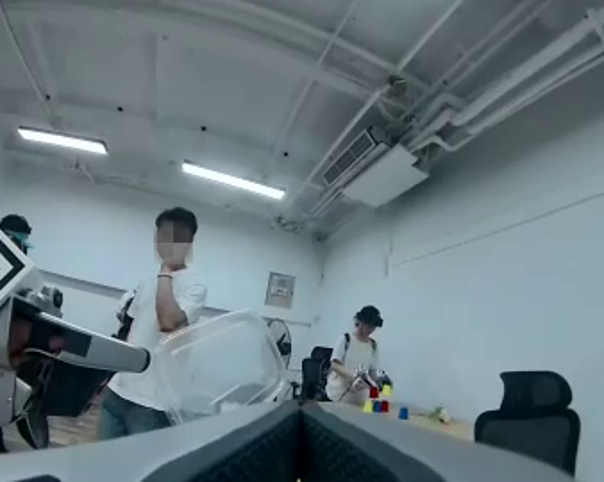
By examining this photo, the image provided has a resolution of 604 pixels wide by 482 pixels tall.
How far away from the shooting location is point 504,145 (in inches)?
73.97

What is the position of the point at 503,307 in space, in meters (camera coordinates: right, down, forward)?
(1.387, 0.428, 1.572)

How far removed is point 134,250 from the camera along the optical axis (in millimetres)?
3666

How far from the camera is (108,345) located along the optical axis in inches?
7.22

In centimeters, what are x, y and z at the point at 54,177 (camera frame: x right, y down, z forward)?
(-398.6, -114.6, 345.8)

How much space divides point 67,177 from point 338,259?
459.1 cm

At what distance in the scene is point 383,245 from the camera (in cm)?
313.6

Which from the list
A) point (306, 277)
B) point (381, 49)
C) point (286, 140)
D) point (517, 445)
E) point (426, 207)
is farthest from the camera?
point (306, 277)

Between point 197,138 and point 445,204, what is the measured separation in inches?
114.55

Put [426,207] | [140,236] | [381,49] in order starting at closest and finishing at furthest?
1. [381,49]
2. [426,207]
3. [140,236]

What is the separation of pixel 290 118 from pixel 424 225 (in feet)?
5.570

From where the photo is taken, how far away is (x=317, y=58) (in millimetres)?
2119

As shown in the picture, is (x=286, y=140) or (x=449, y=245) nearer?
(x=449, y=245)

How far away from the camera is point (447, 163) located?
248.2 centimetres

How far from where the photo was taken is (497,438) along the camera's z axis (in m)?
0.658

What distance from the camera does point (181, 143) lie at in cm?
328.3

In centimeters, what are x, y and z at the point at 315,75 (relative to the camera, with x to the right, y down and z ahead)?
(11.5, -140.4, 214.2)

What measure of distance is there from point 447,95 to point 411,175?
2.764 feet

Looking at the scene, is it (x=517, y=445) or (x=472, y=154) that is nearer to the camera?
(x=517, y=445)

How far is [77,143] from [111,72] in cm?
85.3

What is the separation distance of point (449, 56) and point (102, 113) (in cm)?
375.4

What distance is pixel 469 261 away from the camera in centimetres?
196.7

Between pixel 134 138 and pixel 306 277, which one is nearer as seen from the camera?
pixel 134 138
